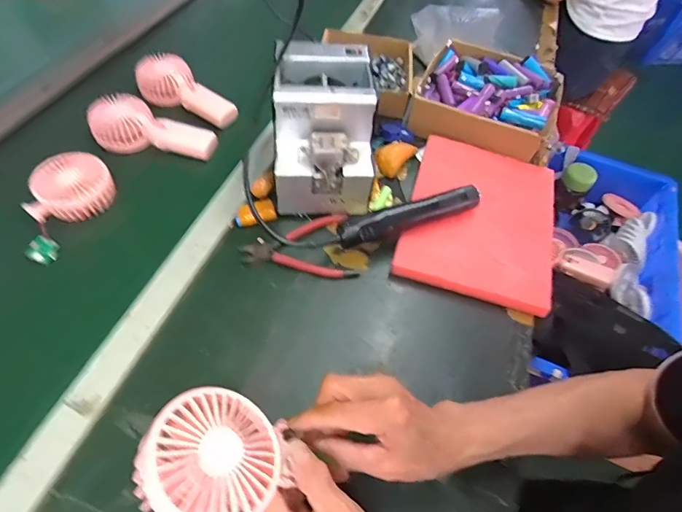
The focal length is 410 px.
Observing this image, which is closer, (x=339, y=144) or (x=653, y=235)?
(x=339, y=144)

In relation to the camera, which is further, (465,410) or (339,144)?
(339,144)

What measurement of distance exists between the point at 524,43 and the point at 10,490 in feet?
3.556

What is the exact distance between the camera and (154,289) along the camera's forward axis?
47.1 cm

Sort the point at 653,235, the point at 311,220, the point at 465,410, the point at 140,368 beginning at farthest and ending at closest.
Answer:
the point at 653,235
the point at 311,220
the point at 140,368
the point at 465,410

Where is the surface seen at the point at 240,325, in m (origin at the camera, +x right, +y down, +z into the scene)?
(-0.112, 0.078, 0.458)

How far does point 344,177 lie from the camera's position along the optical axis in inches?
20.01

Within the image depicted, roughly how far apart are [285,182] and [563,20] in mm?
910

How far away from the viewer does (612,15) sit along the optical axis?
0.910m

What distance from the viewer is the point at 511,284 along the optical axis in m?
0.500

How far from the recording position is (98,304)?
763 millimetres

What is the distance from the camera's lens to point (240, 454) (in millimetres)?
272

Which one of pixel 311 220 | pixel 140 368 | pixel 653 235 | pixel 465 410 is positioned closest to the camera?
pixel 465 410

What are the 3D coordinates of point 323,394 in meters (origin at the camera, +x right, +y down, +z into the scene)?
(-0.014, 0.112, 0.333)

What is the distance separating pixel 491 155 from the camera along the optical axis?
0.617 m

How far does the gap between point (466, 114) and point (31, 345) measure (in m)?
0.811

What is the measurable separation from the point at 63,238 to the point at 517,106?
78.4 cm

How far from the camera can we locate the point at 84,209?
529mm

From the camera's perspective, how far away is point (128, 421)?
1.295 ft

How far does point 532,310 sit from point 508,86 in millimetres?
376

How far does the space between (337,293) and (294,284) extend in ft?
0.177

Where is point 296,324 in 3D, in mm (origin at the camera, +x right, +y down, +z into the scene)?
(-51, 79, 470)

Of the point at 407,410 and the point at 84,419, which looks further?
the point at 84,419
